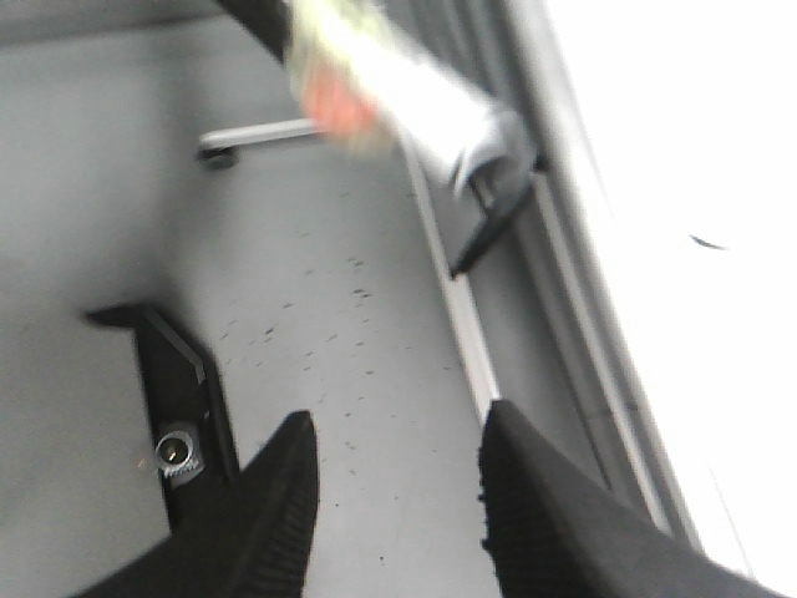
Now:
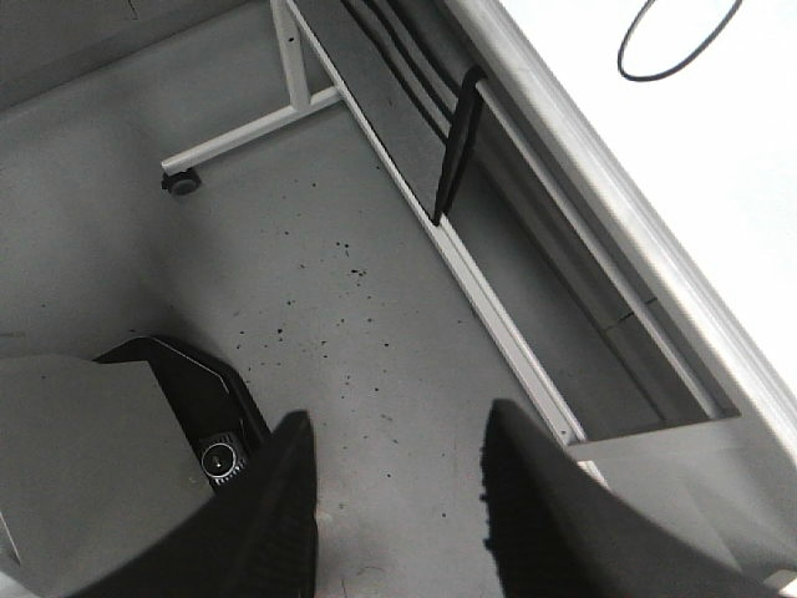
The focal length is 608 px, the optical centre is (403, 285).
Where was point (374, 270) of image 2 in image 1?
[377, 296]
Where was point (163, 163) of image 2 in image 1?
[204, 135]
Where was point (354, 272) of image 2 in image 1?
[358, 292]
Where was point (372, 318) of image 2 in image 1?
[363, 342]
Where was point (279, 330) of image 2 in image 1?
[269, 330]
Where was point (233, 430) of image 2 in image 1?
[196, 422]
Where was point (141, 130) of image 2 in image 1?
[191, 95]
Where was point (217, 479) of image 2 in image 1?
[167, 470]
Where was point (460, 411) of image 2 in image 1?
[424, 460]
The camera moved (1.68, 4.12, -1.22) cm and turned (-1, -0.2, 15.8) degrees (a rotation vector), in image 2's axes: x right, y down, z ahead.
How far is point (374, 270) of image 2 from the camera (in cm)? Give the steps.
Match in image 1: (377, 296)
Lens distortion: small
Without the rotation = (377, 296) rotated by (1, 0.2, -15.8) degrees = (382, 292)
Disparity in y = 292 − 270 = 22 px
Pixels from centre = 292 − 285 = 7 px
Depth = (focal length × move down − pixels from centre × move ahead) / disparity = (608 × 4.12 − 7 × (-1.22)) / 22 = (2504.96 − (-8.54)) / 22 = 2513.5 / 22 = 114.2 cm
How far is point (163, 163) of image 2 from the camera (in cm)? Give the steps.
Match in image 1: (204, 135)
Lens distortion: small
Without the rotation = (204, 135) rotated by (1, 0.2, -15.8) degrees = (171, 184)
Disparity in y = 184 − 163 = 21 px
Pixels from centre = 184 − 285 = -101 px
Depth = (focal length × move down − pixels from centre × move ahead) / disparity = (608 × 4.12 − (-101) × (-1.22)) / 21 = (2504.96 − 123.22) / 21 = 2381.74 / 21 = 113.4 cm
